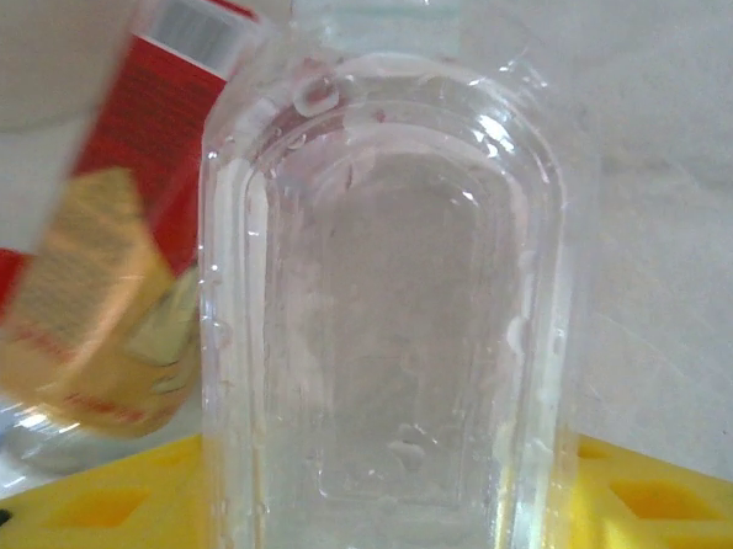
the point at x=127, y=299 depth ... 0.137 m
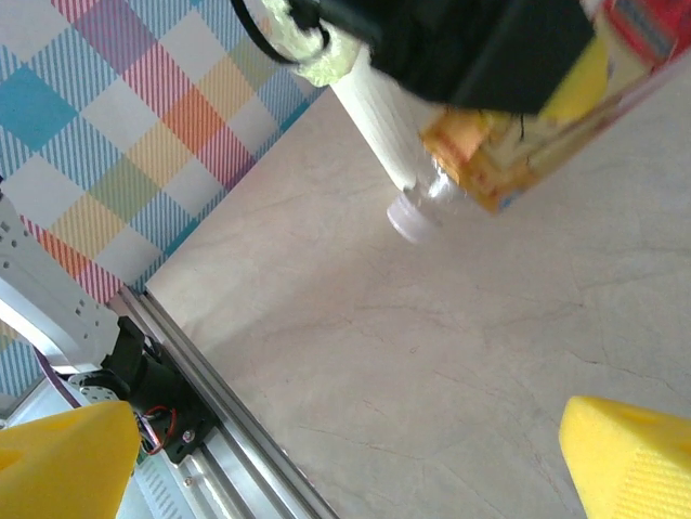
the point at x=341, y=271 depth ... 0.547 m
